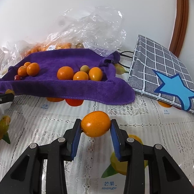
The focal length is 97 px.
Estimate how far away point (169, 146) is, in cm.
10.9
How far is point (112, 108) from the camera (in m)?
0.171
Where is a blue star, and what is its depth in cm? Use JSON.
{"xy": [176, 86], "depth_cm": 19.0}
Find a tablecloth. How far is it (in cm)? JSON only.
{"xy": [141, 131], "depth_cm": 13.6}
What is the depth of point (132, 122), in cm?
14.8
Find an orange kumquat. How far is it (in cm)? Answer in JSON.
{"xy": [96, 123], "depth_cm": 10.2}
